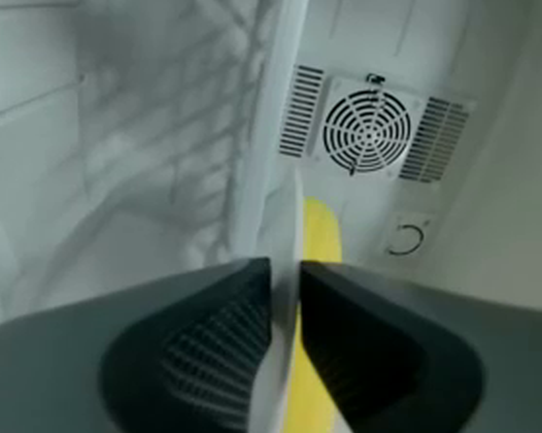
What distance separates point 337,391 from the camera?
104 mm

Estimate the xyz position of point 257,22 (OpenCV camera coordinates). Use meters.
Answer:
(-0.013, -0.152, 0.197)

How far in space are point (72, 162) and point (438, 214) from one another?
371 millimetres

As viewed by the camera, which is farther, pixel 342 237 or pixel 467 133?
pixel 342 237

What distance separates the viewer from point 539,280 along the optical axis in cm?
18.5

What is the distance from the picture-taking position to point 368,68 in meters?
0.215

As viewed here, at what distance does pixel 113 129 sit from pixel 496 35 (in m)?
0.375

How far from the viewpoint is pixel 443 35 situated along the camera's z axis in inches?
7.39

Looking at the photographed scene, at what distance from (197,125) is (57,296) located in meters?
0.201

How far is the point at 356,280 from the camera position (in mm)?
94

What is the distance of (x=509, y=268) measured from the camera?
216mm

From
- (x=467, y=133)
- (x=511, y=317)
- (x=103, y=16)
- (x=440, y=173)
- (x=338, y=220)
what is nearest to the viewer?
(x=511, y=317)

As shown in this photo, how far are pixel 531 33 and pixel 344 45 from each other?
0.590 feet

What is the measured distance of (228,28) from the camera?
202 mm

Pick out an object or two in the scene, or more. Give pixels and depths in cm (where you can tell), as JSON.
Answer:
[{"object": "round fan vent", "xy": [368, 127], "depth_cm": 23.7}, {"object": "plate", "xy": [302, 414]}]

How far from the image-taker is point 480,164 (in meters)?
0.254

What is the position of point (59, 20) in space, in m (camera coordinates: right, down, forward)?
(-0.155, -0.124, 0.151)

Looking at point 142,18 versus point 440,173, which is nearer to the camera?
point 142,18
